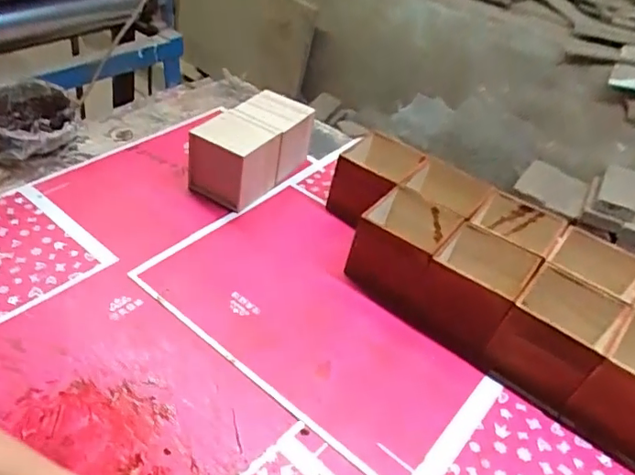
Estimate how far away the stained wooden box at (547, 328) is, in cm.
80.1
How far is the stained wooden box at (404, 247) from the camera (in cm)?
89.4
